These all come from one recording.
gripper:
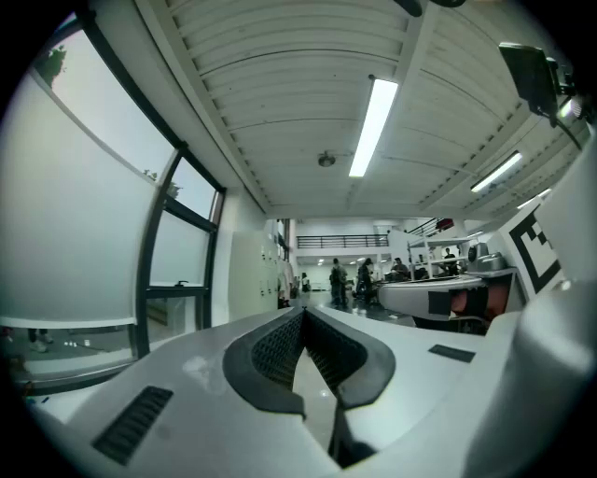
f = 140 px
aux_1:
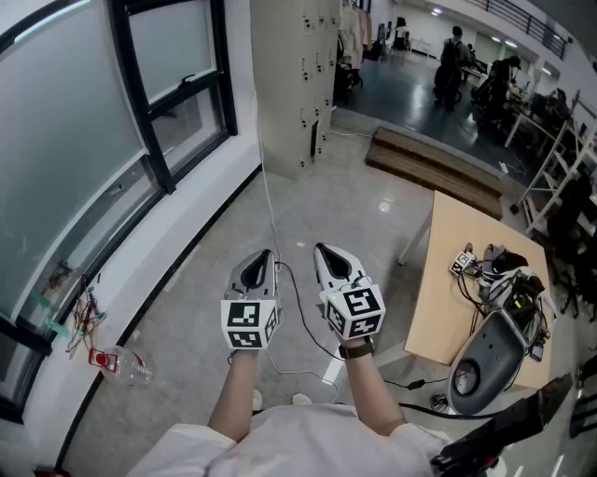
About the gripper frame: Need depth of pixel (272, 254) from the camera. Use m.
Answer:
1.5
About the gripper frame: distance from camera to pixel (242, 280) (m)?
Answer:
1.2
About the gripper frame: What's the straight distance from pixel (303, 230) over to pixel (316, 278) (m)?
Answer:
1.0
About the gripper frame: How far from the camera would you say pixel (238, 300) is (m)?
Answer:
1.2
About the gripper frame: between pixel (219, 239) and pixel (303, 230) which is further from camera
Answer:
pixel (303, 230)
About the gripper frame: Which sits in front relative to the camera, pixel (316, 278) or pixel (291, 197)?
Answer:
pixel (291, 197)
